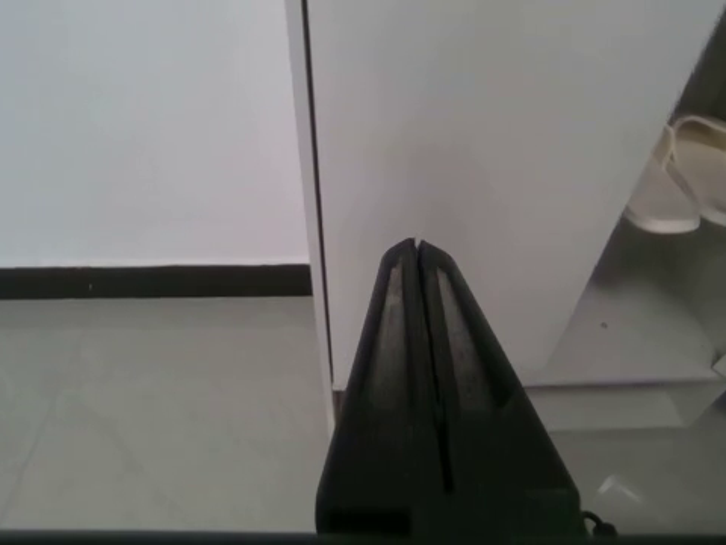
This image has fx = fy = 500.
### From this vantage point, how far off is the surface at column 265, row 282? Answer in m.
0.635

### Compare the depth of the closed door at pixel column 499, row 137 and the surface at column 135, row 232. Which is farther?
surface at column 135, row 232

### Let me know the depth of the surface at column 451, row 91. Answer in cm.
25.3

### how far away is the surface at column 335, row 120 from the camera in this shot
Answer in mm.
262

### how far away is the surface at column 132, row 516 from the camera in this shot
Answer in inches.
19.6

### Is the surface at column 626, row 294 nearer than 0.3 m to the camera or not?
nope

